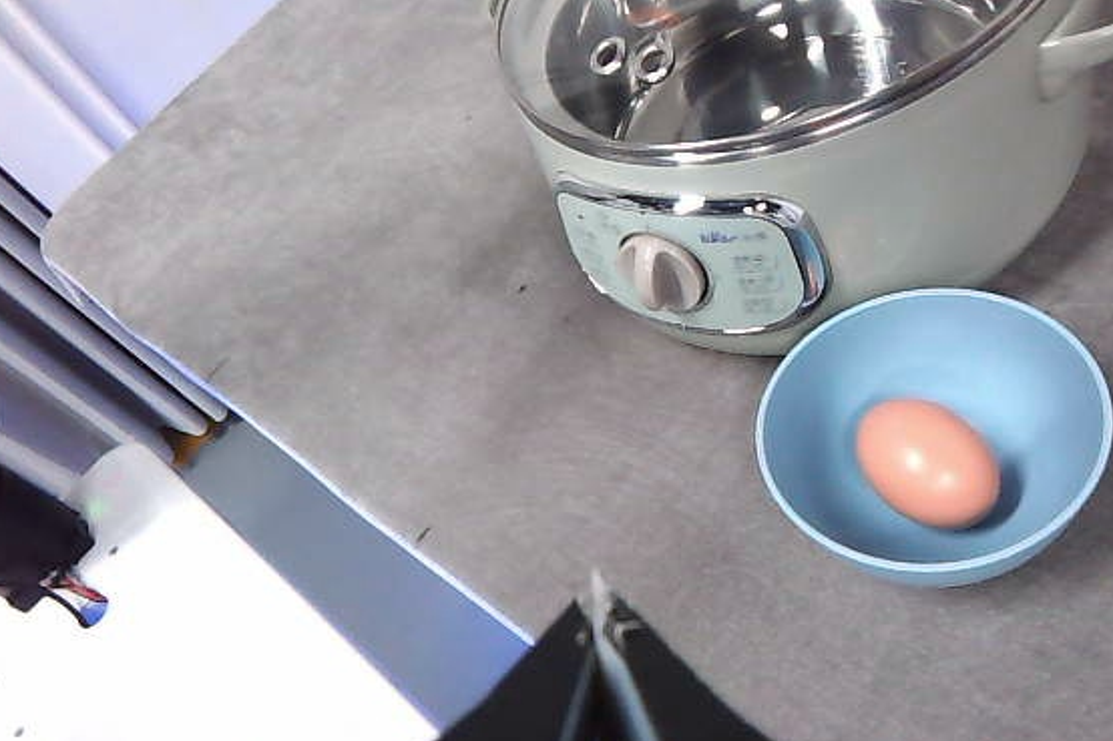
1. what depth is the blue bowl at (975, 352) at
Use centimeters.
The depth is 36.0 cm.
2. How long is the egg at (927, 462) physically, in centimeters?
Probably 5.7 cm.
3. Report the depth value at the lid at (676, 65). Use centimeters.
The camera is 45.6 cm from the lid at (676, 65).
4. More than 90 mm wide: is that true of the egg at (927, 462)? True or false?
False
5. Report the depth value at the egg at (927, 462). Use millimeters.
334 mm, roughly.
